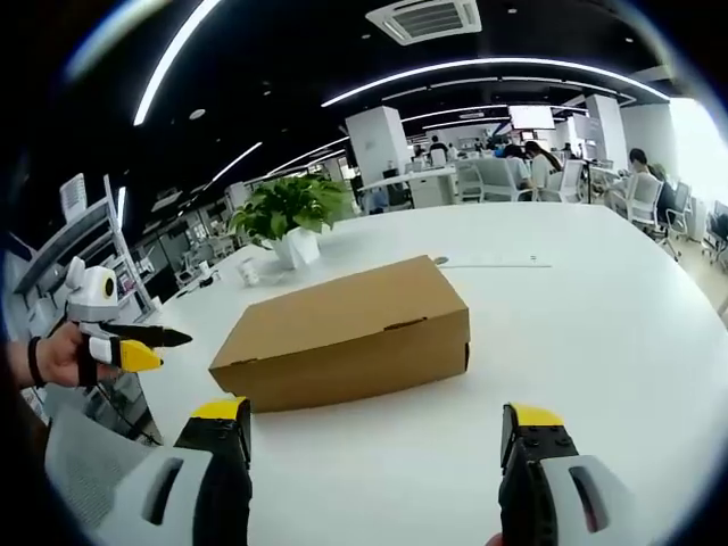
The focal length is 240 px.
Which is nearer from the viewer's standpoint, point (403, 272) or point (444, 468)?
point (444, 468)

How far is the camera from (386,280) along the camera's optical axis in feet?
0.996

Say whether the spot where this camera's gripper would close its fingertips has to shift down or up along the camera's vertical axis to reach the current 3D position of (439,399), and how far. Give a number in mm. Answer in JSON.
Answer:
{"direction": "down", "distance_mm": 59}

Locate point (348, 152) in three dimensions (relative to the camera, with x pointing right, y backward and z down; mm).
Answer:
(-667, -5182, -3469)

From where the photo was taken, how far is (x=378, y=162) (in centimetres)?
482.7

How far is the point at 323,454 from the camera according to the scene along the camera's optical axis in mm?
205

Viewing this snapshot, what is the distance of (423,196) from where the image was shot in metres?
2.968

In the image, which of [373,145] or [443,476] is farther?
[373,145]

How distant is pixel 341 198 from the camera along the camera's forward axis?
0.706 m

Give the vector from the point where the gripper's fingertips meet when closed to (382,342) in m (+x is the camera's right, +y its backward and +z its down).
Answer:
(-0.005, -0.094, -0.009)

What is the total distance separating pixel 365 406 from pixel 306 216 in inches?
21.81

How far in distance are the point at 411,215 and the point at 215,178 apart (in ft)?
19.920

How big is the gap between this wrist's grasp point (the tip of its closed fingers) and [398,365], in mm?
113

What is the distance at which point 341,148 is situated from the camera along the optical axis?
17.174 ft

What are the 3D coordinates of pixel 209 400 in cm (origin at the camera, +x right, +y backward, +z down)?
(-27.8, -30.3, 18.0)

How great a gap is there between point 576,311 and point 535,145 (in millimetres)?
2626

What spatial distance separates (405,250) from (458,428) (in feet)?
1.644

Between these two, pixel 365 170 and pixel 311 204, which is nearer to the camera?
pixel 311 204

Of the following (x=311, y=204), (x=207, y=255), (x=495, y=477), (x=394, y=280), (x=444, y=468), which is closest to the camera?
(x=495, y=477)

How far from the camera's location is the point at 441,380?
0.839ft

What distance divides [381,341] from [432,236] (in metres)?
0.538

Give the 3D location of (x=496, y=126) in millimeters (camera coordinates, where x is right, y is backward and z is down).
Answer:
(3188, -4622, -4406)

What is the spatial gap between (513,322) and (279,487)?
35.5 cm

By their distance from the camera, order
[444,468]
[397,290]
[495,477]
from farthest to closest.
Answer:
[397,290]
[444,468]
[495,477]

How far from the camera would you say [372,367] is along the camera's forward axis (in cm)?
23.7

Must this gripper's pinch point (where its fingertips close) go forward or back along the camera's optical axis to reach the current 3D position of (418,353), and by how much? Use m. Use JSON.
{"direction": "forward", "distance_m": 0.104}

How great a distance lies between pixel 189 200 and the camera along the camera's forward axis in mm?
4655
